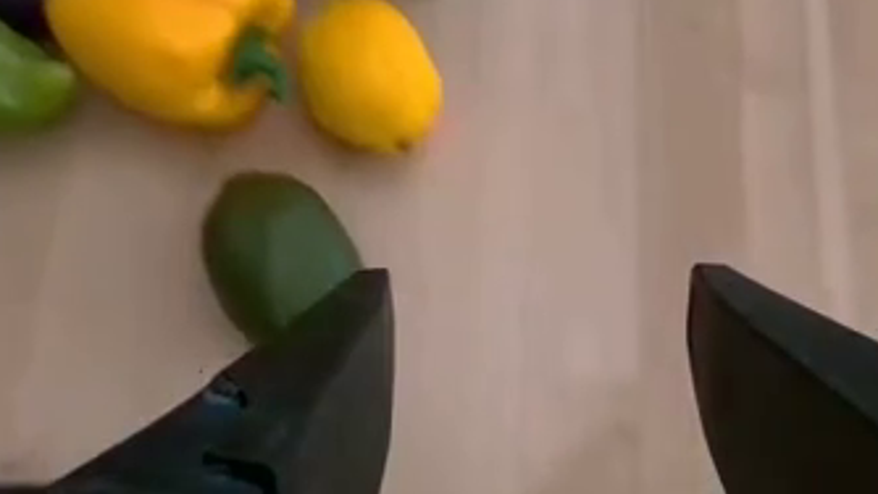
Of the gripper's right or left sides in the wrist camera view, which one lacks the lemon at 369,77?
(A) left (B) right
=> (B)
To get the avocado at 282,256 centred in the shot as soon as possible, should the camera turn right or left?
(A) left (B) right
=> (A)
